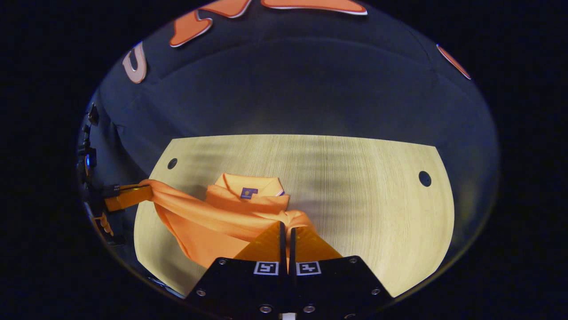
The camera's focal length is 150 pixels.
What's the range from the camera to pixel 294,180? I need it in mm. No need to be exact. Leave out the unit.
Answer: 333
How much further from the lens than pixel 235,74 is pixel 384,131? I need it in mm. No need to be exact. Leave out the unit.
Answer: 96
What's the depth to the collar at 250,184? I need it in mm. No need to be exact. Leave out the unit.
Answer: 337
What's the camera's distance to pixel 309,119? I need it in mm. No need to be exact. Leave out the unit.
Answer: 346
